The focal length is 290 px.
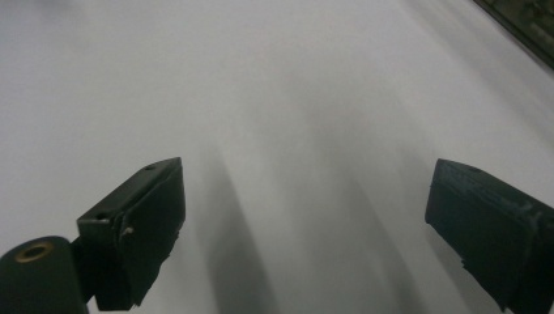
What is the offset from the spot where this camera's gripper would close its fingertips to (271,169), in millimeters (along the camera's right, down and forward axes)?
(-11, -1, 18)

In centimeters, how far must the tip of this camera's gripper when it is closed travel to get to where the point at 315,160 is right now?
2.2

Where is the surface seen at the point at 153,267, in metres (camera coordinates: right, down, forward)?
(-0.030, 0.027, 0.070)

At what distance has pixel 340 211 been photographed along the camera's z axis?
122mm

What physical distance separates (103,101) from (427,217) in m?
0.158

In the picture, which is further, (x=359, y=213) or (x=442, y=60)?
(x=442, y=60)

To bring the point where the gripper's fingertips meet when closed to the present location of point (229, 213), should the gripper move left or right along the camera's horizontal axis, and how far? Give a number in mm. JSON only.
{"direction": "left", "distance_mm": 29}

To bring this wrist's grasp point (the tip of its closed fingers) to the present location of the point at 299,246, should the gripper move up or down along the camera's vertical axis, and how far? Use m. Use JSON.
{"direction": "down", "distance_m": 0.030}

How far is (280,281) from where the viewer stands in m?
0.111

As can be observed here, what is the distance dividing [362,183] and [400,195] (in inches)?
0.67

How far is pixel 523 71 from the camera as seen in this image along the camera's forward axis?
0.152m

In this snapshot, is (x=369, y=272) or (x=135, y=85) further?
(x=135, y=85)

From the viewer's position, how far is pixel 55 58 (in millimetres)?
161

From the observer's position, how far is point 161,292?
0.360 ft

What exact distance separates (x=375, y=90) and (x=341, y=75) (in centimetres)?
2.0

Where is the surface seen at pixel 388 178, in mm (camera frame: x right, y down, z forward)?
(51, 10, 128)

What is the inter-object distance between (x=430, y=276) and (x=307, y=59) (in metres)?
0.119

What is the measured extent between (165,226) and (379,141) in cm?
10.2

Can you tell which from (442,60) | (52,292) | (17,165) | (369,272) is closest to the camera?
(52,292)

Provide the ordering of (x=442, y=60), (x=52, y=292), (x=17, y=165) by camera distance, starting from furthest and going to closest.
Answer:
1. (x=442, y=60)
2. (x=17, y=165)
3. (x=52, y=292)

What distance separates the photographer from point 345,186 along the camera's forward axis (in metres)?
0.127

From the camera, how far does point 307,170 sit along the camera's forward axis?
0.130m

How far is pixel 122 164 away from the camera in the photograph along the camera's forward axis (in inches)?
5.23

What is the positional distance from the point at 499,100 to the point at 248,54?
0.134 m

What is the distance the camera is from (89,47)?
0.538ft

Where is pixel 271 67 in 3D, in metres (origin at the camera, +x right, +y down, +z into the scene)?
(-0.003, -0.049, 0.156)

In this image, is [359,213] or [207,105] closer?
[359,213]
